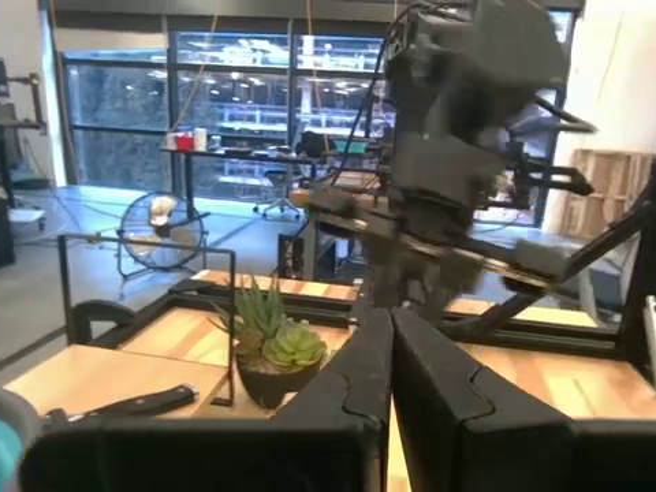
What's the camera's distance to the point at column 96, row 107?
191 in
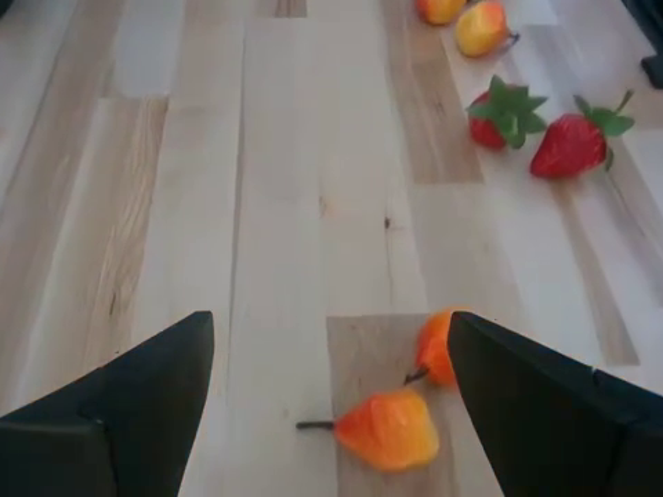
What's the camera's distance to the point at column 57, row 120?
10 in
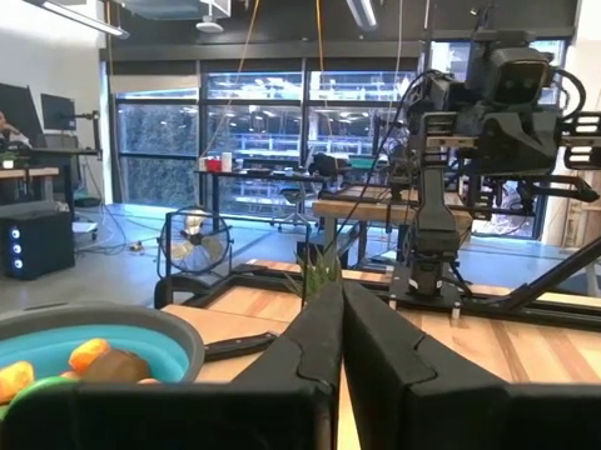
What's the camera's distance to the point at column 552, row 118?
14 in
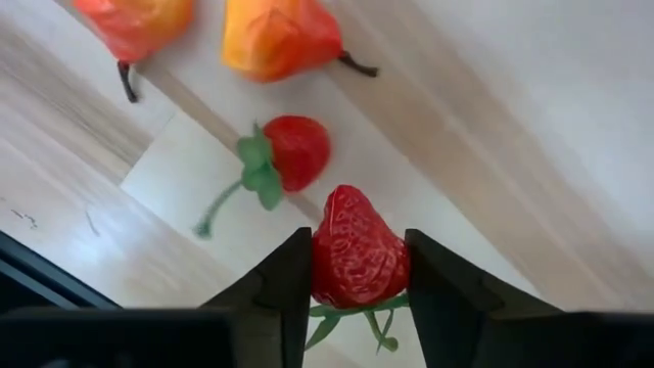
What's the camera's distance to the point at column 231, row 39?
3 in
